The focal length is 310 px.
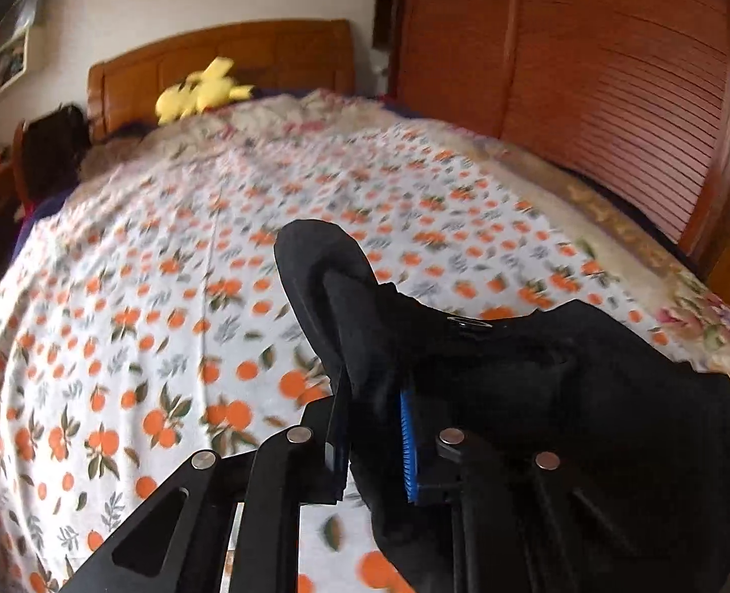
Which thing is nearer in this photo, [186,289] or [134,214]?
[186,289]

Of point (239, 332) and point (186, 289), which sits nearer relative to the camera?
point (239, 332)

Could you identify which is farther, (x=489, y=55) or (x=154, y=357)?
(x=489, y=55)

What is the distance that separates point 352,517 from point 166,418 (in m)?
0.174

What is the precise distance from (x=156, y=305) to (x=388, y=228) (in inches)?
12.85

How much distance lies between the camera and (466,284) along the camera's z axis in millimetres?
348

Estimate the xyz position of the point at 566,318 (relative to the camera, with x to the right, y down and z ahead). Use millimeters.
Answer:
(192, 21, 253)

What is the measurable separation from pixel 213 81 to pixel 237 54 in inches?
9.65

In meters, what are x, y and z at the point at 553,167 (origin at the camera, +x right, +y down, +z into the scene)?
(0.432, -0.299, 0.577)

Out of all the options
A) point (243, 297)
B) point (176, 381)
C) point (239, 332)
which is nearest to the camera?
point (176, 381)

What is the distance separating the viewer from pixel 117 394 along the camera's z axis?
0.221m

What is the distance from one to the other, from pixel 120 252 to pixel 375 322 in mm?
496

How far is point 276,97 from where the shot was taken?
1.158 metres

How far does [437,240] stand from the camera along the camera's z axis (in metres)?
0.419

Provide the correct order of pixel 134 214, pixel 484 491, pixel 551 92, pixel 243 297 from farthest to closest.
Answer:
pixel 551 92, pixel 134 214, pixel 243 297, pixel 484 491

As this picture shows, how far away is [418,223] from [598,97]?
0.644m

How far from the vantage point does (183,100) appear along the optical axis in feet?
3.323

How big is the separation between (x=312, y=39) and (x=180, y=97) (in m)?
0.775

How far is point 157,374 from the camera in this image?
0.805ft

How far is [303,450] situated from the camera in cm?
7.0

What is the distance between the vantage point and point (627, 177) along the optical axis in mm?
516

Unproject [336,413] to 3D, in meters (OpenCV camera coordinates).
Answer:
(-0.008, 0.034, 0.085)

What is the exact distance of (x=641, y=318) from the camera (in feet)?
0.946
